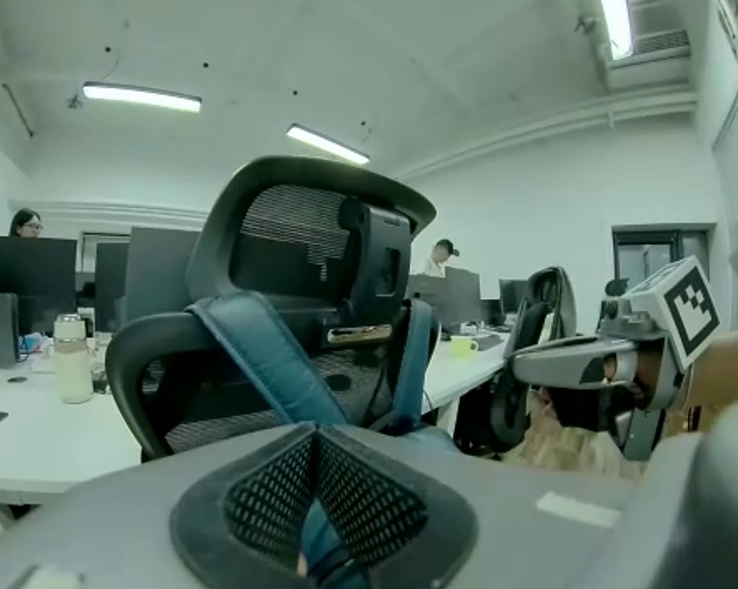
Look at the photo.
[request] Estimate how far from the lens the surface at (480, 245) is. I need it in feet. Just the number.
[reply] 9.6
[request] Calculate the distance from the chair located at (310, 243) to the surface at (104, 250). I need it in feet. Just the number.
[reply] 3.2
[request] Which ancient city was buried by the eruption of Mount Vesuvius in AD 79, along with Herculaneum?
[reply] Pompeii
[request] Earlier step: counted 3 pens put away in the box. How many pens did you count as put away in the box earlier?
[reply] I counted 3 pens put away in the box.
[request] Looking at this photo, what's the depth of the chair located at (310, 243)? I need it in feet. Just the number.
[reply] 0.9
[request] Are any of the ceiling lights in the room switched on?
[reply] Yes, they are on.
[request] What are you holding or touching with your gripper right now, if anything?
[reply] I can't see anything clearly held in my gripper, though it is close to some blue straps and may be touching them.
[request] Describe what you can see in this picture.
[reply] It shows an office with a black mesh-backed chair draped with blue straps in front, white desks with monitors, a couple of people in the background, and a device with a black-and-white square marker on the right.
